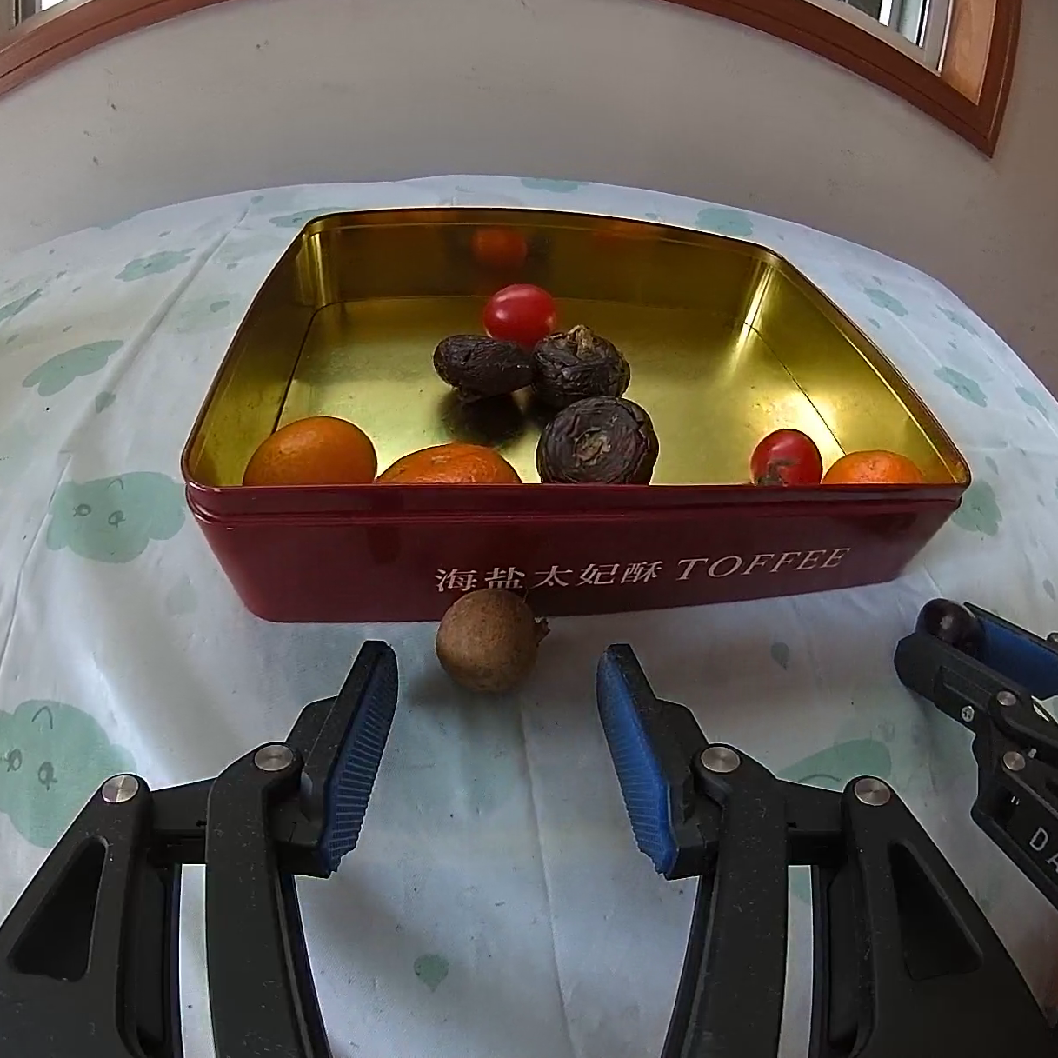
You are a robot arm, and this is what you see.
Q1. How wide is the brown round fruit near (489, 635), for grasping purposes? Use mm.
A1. 23 millimeters.

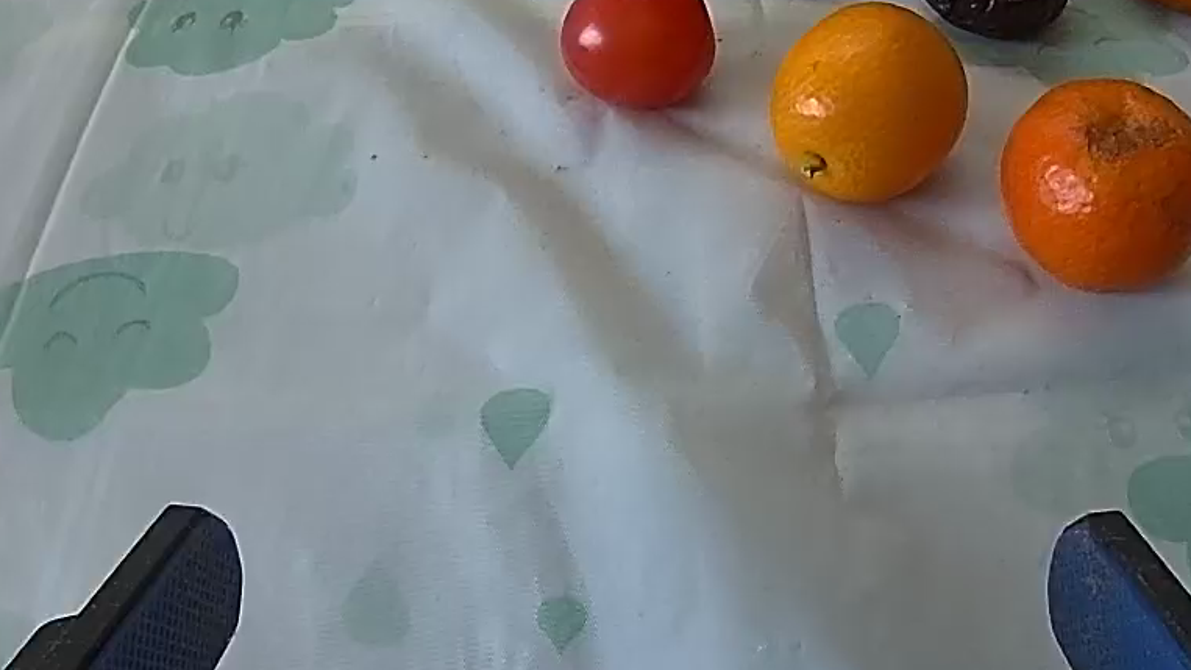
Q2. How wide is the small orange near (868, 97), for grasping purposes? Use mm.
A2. 39 millimeters.

